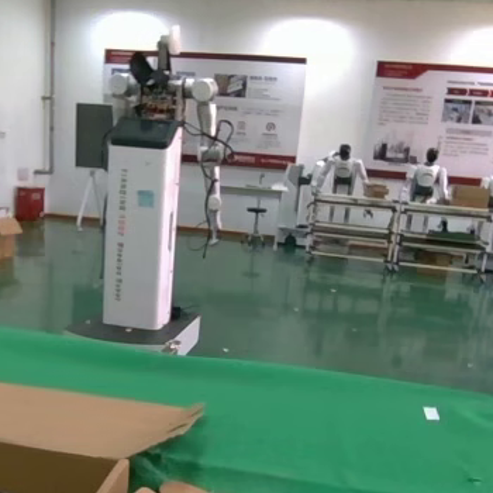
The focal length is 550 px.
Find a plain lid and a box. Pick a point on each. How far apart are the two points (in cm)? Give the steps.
Plain lid: at (79, 423), depth ~ 57.0 cm
Box: at (468, 196), depth ~ 595.0 cm
Gap in the image plane ~ 314.3 cm
Depth gap = 595.0 - 57.0 = 538.0 cm
Distance = sqrt(gap in the image plane**2 + depth gap**2) = sqrt(314.3**2 + 538.0**2) = 623.1 cm
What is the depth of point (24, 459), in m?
0.465
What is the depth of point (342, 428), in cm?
64.5
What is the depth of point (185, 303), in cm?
424.8
